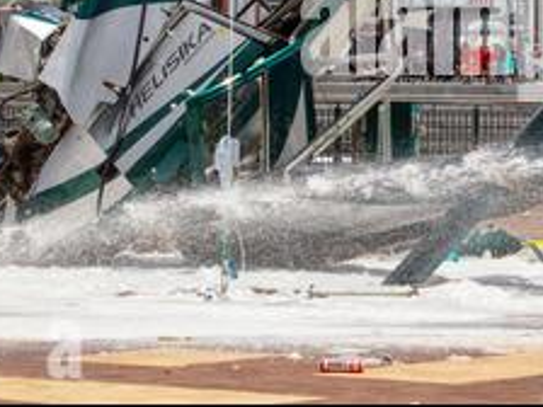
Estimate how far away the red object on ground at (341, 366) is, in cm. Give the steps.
Opposite edges: (318, 365), (364, 366)
Real size ≈ 21.8 cm
Size in the image = √((364 - 318)² + (366 - 365)²) = 46 px
Focal length ≈ 2150 px
Depth = focal length × real size / size in the image = 2150 × 21.8 / 46 = 1018.9 cm
